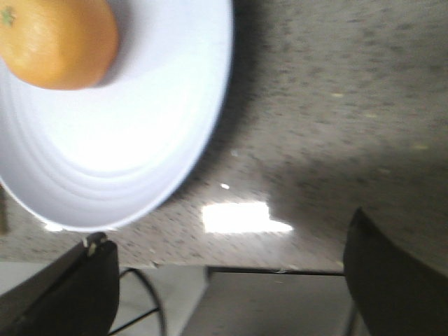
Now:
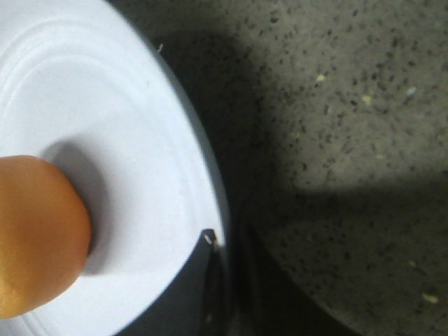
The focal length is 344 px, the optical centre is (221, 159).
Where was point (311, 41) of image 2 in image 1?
out of view
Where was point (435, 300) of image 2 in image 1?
[342, 96]
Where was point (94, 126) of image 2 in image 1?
out of view
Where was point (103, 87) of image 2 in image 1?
out of view
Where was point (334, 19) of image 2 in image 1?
out of view
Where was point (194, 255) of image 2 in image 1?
on the gripper
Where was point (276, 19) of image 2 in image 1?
out of view
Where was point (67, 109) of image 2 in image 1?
out of view
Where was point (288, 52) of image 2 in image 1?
out of view
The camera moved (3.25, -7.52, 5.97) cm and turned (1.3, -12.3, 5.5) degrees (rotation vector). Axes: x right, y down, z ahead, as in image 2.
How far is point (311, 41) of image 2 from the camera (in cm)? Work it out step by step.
In image 1: out of view, so can't triangulate
Estimated depth ≈ 11.8 cm
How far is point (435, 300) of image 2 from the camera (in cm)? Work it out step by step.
In image 1: (342, 96)
Lens distortion: small
Corrected for the turn = (342, 96) rotated by (-1.3, 12.3, -5.5) degrees = (425, 82)
Parallax in y = 82 − 300 = -218 px
Pixels from centre = 82 − 159 = -77 px
Depth = (focal length × move down − pixels from centre × move ahead) / parallax = (344 × (-7.52) − (-77) × 5.97) / (-218) = (-2586.88 − (-459.69)) / (-218) = -2127.19 / (-218) = 9.8 cm
